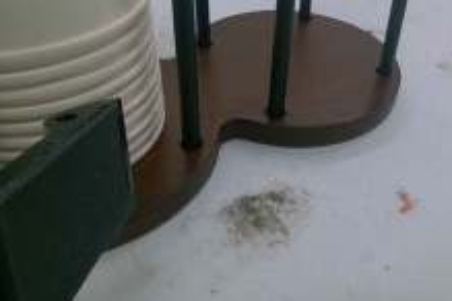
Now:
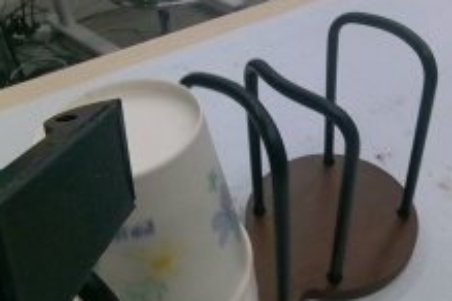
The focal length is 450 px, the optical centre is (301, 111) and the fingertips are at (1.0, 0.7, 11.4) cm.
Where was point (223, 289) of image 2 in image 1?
[80, 8]
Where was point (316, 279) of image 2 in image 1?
[251, 111]
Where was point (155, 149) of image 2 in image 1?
out of view
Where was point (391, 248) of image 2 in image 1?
[358, 98]
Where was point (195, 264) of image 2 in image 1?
out of view
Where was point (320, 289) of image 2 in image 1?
[254, 121]
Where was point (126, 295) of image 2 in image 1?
out of view
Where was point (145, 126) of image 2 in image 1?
out of view
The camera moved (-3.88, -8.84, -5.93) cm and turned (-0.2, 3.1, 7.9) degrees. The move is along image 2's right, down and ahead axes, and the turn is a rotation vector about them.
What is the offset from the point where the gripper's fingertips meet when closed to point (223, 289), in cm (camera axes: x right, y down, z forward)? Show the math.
Same point in image 1: (80, 8)
Lens distortion: small
With the camera's turn undone = (80, 8) rotated by (0.2, -3.1, -7.9) degrees = (36, 37)
Shift in y = 37 - 289 = -252 px
Pixels from centre = 37 - 111 = -74 px
Depth = (focal length × move down - pixels from centre × move ahead) / shift = (450 × (-8.84) - (-74) × (-5.93)) / (-252) = (-3978 - 438.82) / (-252) = -4416.82 / (-252) = 17.5 cm
Right of the camera = (x - centre x) × depth / focal length = (223 - 301) × 17.5 / 450 = -3.0 cm
Down from the camera = (y - centre y) × depth / focal length = (289 - 111) × 17.5 / 450 = 6.9 cm
From the fingertips = (right, down, depth) - fingertips = (-3.0, 6.9, 17.5) - (1.0, 0.7, 11.4) = (-4.0, 6.2, 6.1) cm
Between the fingers? no
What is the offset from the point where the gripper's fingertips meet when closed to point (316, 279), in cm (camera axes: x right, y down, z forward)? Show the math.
Same point in image 1: (251, 111)
Lens distortion: small
With the camera's turn undone = (251, 111) rotated by (0.2, -3.1, -7.9) degrees = (227, 118)
Shift in y = 118 - 279 = -161 px
Pixels from centre = 118 - 111 = 7 px
Depth = (focal length × move down - pixels from centre × move ahead) / shift = (450 × (-8.84) - 7 × (-5.93)) / (-161) = (-3978 - (-41.51)) / (-161) = -3936.49 / (-161) = 24.5 cm
Right of the camera = (x - centre x) × depth / focal length = (316 - 301) × 24.5 / 450 = 0.8 cm
Down from the camera = (y - centre y) × depth / focal length = (279 - 111) × 24.5 / 450 = 9.1 cm
From the fingertips = (right, down, depth) - fingertips = (0.8, 9.1, 24.5) - (1.0, 0.7, 11.4) = (-0.2, 8.4, 13.1) cm
Between the fingers? no
